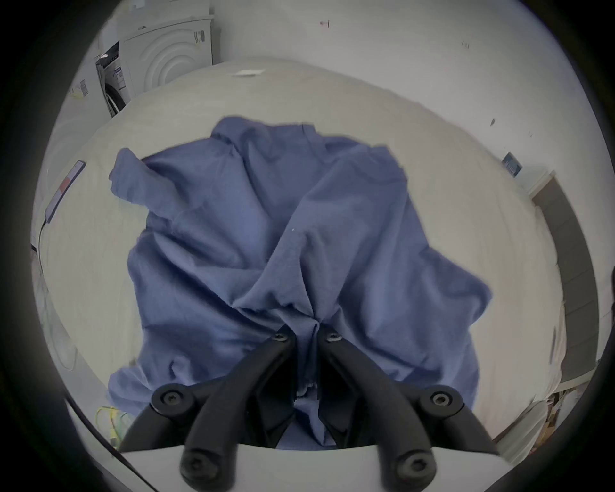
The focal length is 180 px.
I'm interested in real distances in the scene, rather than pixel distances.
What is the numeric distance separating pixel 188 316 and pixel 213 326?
23 millimetres

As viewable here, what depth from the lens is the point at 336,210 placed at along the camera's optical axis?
16.7cm

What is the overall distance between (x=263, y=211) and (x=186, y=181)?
98 mm

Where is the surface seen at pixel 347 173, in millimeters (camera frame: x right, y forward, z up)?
(46, 197, 85)

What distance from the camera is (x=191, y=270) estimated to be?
123mm

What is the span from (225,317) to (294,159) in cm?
17.9

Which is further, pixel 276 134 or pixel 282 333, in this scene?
pixel 276 134

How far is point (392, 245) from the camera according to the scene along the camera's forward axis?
0.174m

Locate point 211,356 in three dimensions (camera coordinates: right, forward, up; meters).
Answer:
(-0.074, 0.110, -0.084)

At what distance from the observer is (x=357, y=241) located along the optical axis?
6.40 inches

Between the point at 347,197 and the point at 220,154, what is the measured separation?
0.492ft

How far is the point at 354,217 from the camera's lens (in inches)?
6.74

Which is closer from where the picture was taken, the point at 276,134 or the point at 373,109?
the point at 276,134

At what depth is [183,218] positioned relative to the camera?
13.9 cm

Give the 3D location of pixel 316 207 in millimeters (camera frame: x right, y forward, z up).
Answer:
(8, 163, 36)

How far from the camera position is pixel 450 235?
8.39 inches

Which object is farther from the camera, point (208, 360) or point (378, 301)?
point (378, 301)

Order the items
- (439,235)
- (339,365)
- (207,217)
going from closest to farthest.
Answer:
(339,365) < (207,217) < (439,235)

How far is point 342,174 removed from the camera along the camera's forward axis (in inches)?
7.64

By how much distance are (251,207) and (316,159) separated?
101 mm

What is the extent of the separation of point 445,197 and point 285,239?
0.942 feet

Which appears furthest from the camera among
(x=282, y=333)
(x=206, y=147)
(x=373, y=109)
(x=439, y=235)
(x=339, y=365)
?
(x=373, y=109)

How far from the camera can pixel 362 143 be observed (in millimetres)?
230
